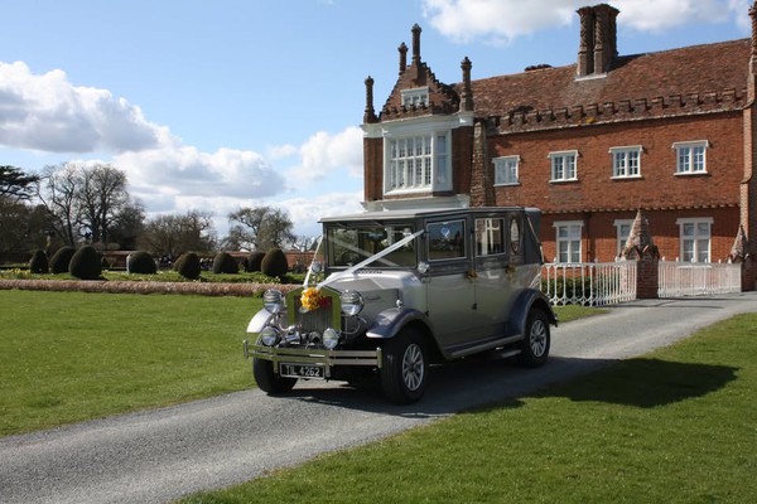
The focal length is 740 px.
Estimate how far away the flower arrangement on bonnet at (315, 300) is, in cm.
877.3
